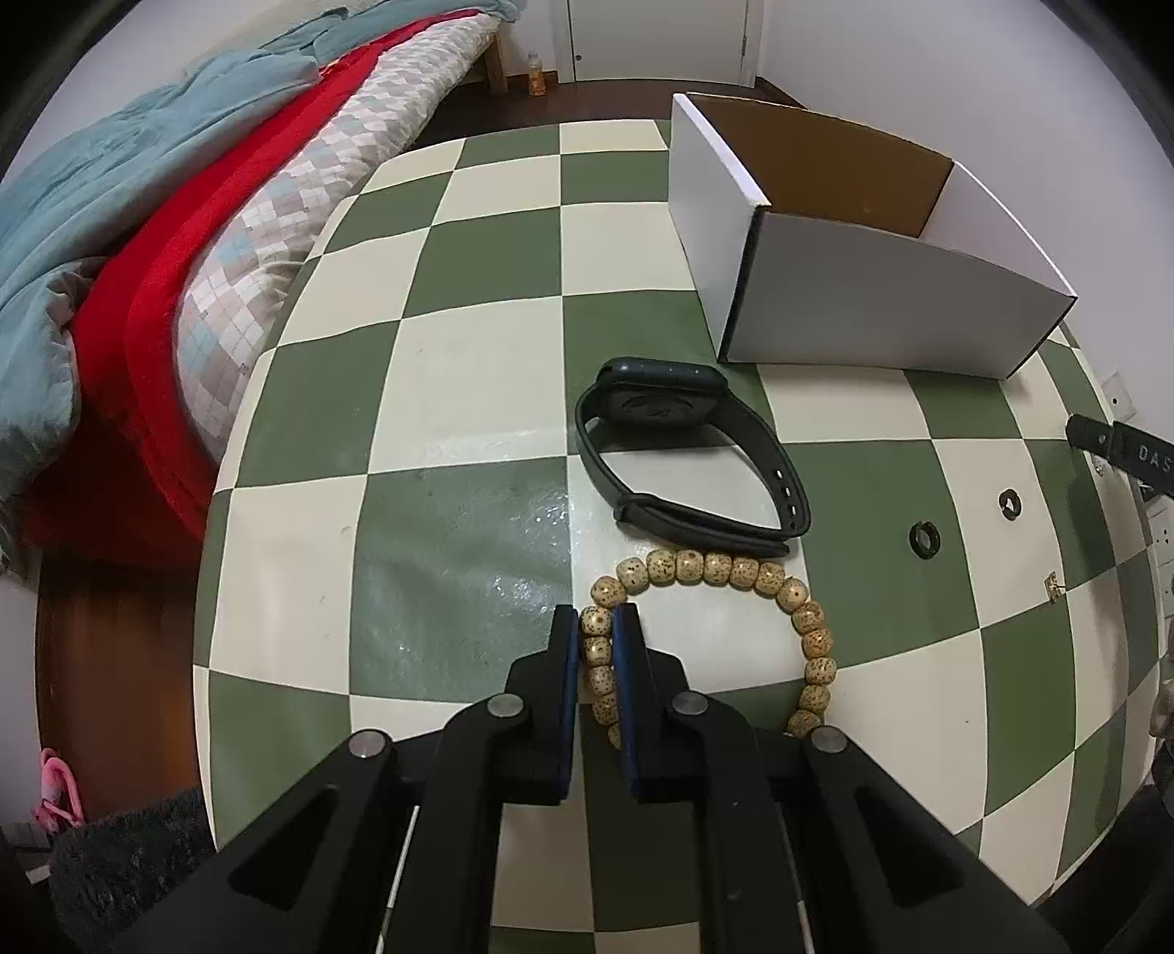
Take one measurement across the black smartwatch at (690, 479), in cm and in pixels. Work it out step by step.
Actual span ~ 5.3 cm
Opposite edges: (683, 545), (704, 365)
Span in the image = sqrt((704 - 683)**2 + (545 - 365)**2) = 181 px
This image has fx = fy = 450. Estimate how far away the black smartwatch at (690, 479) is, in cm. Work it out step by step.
Depth = focal length * actual span / span in the image = 450 * 5.3 / 181 = 13.2 cm
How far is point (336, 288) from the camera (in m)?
0.198
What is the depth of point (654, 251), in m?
0.192
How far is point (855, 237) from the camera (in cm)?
10.1
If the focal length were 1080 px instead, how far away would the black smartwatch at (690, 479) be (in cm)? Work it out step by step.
Depth = focal length * actual span / span in the image = 1080 * 5.3 / 181 = 31.6 cm
